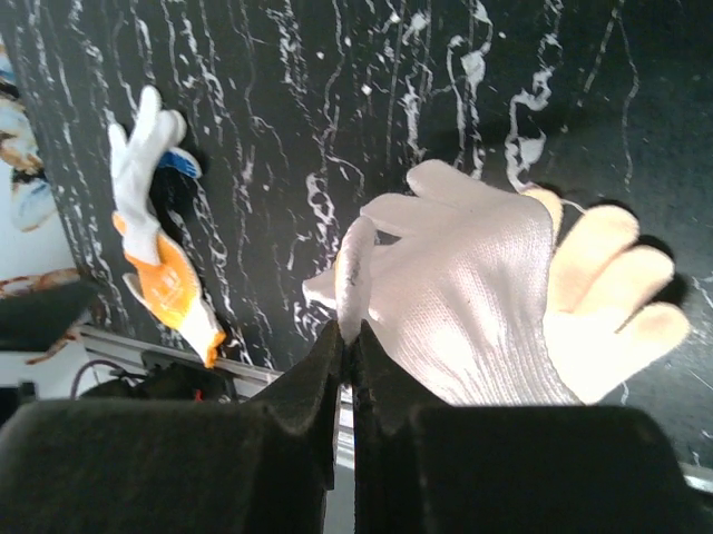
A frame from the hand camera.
How much distance separates the camera from point (169, 77)? Tell me briefly.
=> Point (169, 77) sits about 0.432 m away.
How much distance separates the camera from point (27, 246)? Tell me briefly.
=> Point (27, 246) sits about 0.701 m away.
How much distance separates the camera from point (585, 80)? Tell me briefly.
=> Point (585, 80) sits about 0.237 m away.
How much distance separates the camera from point (135, 176)? Tell me briefly.
=> Point (135, 176) sits about 0.443 m away.
How much distance separates the camera from point (672, 401)? Tell me briefly.
=> Point (672, 401) sits about 0.259 m away.
How much distance separates the camera from point (390, 172)? Tell me briefly.
=> Point (390, 172) sits about 0.323 m away.
